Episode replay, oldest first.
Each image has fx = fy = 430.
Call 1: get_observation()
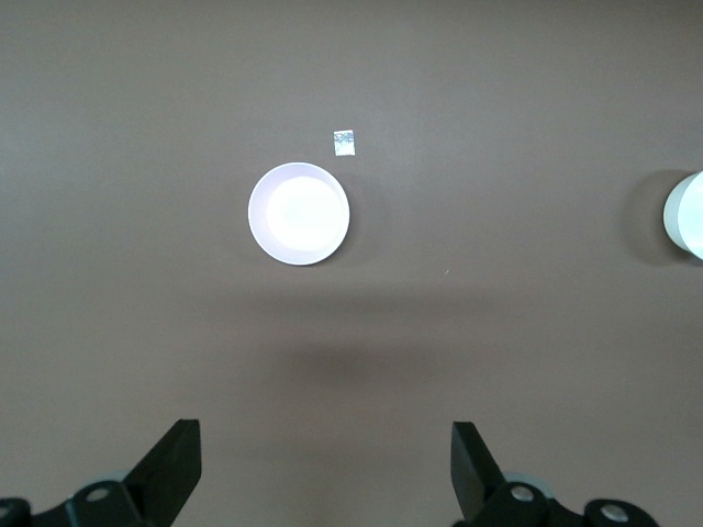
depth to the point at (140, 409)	23 inches.
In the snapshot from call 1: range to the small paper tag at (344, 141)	21 inches.
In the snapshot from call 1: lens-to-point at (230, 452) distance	23 inches.
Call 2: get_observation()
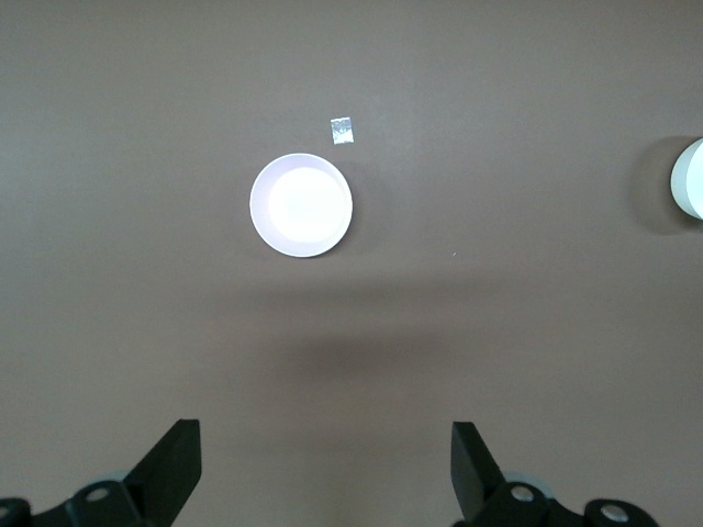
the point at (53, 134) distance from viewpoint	21 inches.
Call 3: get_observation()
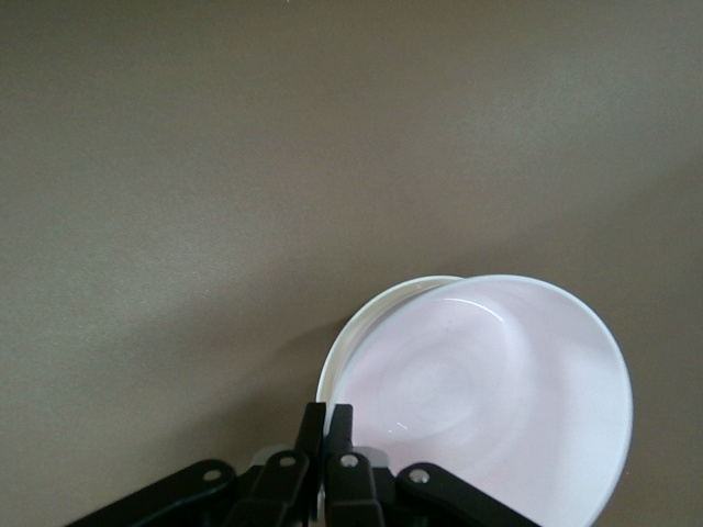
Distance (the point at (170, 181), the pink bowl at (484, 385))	7 inches.
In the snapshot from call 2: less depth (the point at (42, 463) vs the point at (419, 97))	The point at (419, 97).
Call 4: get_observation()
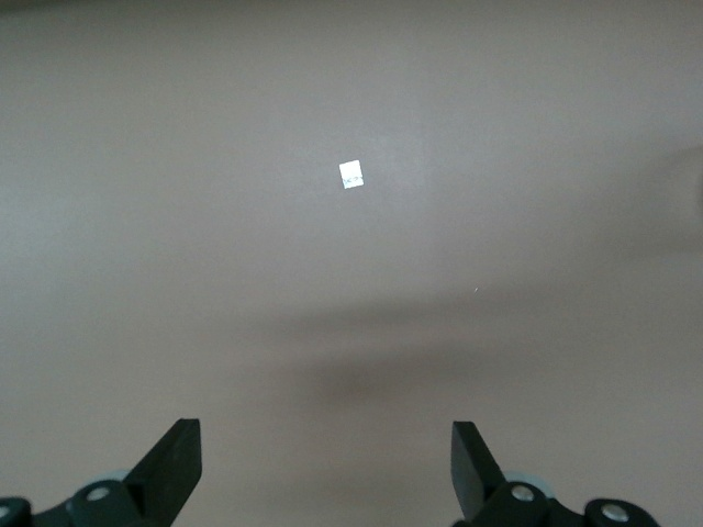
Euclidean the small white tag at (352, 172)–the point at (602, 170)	12 inches.
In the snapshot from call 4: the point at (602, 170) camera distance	20 inches.
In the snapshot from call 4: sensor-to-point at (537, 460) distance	21 inches.
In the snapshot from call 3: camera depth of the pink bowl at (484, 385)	8 inches.
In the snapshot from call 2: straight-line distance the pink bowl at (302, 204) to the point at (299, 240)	2 inches.
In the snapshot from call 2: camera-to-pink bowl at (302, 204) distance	21 inches.
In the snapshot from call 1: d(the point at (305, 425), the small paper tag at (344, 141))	15 inches.
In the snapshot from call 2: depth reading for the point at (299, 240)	21 inches.
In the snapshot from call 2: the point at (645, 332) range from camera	22 inches.
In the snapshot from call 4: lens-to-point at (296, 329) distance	21 inches.
